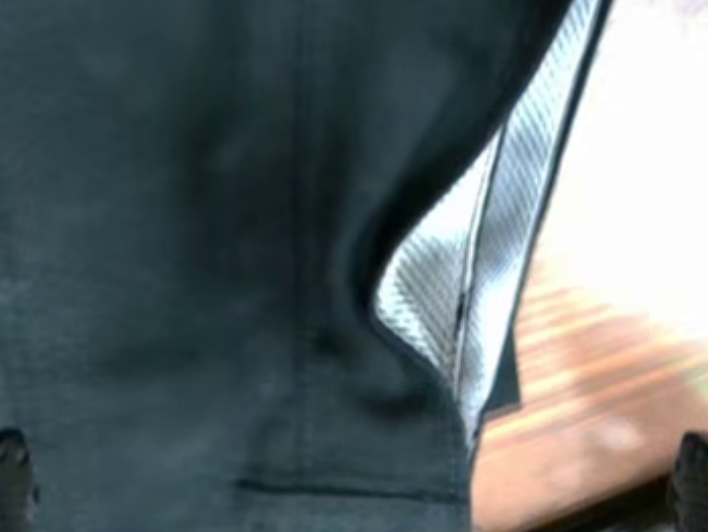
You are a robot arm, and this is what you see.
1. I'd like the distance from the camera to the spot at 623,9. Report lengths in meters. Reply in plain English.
Seen from the camera, the spot at 623,9 lies at a depth of 0.183 m.
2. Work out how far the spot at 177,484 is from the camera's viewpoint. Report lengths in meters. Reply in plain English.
The camera sees the spot at 177,484 at a depth of 0.238 m.
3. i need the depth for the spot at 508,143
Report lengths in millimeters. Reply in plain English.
The camera is separated from the spot at 508,143 by 191 mm.
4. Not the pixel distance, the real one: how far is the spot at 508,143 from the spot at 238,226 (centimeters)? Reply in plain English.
The actual distance between the spot at 508,143 and the spot at 238,226 is close to 8.2 cm.
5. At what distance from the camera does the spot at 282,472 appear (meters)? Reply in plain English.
In this image, the depth of the spot at 282,472 is roughly 0.254 m.
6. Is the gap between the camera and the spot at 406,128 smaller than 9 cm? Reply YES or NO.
NO
